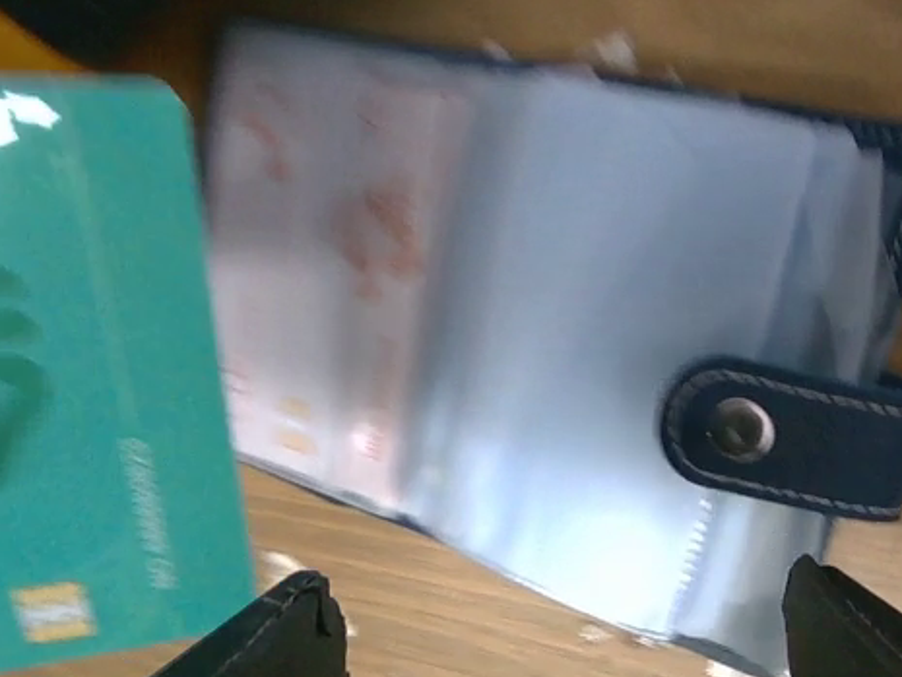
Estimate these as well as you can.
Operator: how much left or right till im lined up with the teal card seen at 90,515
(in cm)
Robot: About 7 centimetres to the left, I think.
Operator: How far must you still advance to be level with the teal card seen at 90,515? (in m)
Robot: 0.01 metres in the pointing direction.
